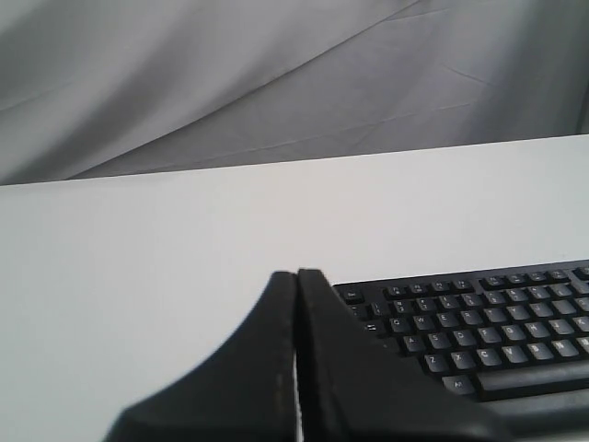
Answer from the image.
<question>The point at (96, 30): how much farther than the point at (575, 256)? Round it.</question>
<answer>It's 0.37 m deeper.</answer>
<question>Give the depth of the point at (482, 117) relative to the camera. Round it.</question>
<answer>Its depth is about 1.08 m.</answer>
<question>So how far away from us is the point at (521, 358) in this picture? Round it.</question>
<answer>About 0.32 m.</answer>
